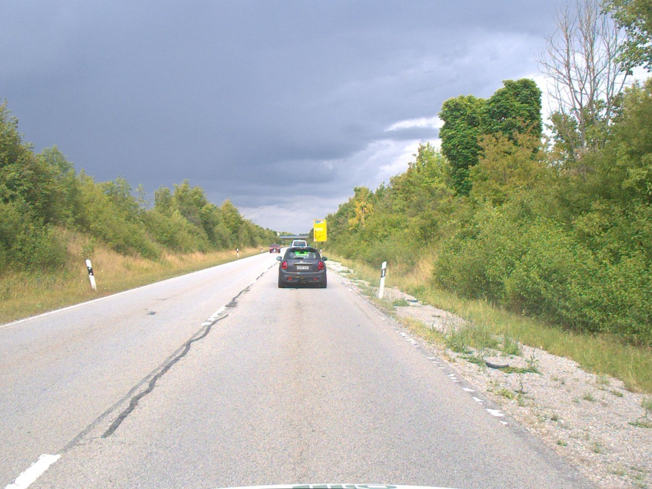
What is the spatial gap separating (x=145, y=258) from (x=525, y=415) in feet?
124

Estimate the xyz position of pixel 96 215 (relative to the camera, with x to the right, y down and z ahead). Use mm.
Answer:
(-13395, -1626, 38034)

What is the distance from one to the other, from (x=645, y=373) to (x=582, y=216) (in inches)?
264

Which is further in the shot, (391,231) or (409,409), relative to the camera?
(391,231)

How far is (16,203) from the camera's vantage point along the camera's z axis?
2499 cm

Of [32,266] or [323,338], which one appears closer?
[323,338]

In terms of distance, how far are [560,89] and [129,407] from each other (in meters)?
15.8

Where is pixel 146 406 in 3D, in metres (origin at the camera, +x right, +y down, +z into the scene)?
(-1.70, 1.46, 6.18)

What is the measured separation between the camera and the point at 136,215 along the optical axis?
5084 cm

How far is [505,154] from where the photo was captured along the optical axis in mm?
25776

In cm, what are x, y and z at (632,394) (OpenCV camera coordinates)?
(342, 159, 743)

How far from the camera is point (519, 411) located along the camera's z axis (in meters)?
6.12

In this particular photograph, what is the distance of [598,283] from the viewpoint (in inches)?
481

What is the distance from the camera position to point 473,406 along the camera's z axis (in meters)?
6.38

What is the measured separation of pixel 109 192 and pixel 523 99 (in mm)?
30130

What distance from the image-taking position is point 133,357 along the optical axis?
882cm

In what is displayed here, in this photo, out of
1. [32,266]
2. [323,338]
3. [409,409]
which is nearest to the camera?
[409,409]

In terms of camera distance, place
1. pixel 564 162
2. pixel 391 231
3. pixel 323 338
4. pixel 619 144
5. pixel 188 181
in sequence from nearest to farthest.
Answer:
1. pixel 323 338
2. pixel 619 144
3. pixel 564 162
4. pixel 391 231
5. pixel 188 181

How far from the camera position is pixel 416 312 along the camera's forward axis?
1588 centimetres

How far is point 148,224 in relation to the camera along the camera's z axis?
54038mm

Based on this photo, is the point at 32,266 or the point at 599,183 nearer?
the point at 599,183

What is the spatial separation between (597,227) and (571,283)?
4.21 ft

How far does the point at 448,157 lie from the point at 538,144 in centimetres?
1557
